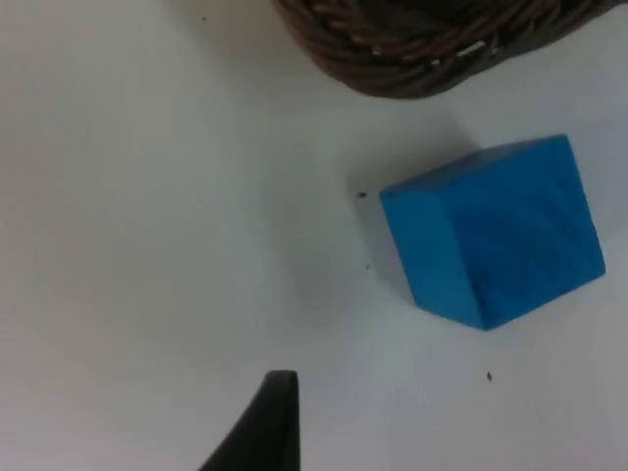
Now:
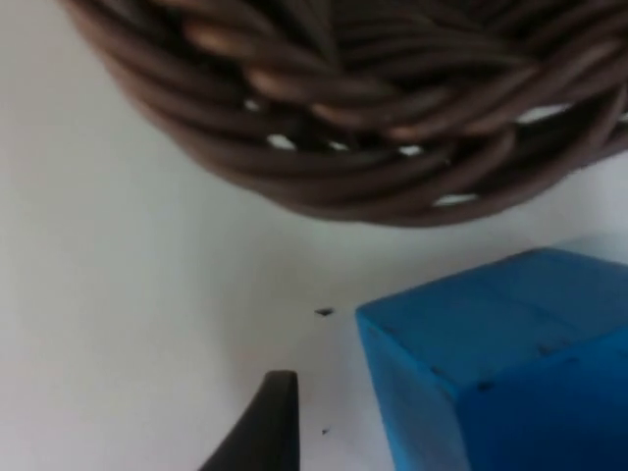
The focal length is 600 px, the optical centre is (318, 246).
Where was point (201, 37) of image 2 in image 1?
[329, 24]
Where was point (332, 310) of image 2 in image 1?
[365, 193]
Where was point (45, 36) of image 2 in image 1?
[200, 48]
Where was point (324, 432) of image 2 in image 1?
[367, 267]
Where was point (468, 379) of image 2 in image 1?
[446, 185]
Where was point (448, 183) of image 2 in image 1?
[428, 79]
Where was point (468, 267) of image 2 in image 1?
[441, 164]
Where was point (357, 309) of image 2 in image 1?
[380, 192]
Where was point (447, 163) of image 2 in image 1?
[427, 70]
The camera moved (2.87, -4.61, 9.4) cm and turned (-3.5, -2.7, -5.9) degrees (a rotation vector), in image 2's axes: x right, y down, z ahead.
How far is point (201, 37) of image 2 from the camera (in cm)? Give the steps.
Match in image 1: (329, 24)
Lens distortion: small
Without the rotation = (329, 24) rotated by (3.5, 2.7, 5.9) degrees = (383, -15)
Shift in x = 383 - 201 = 182 px
Pixels from centre = 383 - 318 = 65 px
Depth = (focal length * move right - pixels from centre * move ahead) / shift = (600 * 2.87 - 65 * 9.4) / 182 = (1722 - 611) / 182 = 1111 / 182 = 6.1 cm
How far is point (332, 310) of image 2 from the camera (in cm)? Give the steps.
Match in image 1: (365, 193)
Lens distortion: small
Without the rotation = (365, 193) rotated by (3.5, 2.7, 5.9) degrees = (401, 162)
Shift in y = 162 - 310 = -148 px
Pixels from centre = 162 - 246 = -84 px
Depth = (focal length * move down - pixels from centre * move ahead) / shift = (600 * (-4.61) - (-84) * 9.4) / (-148) = (-2766 - (-789.6)) / (-148) = -1976.4 / (-148) = 13.4 cm
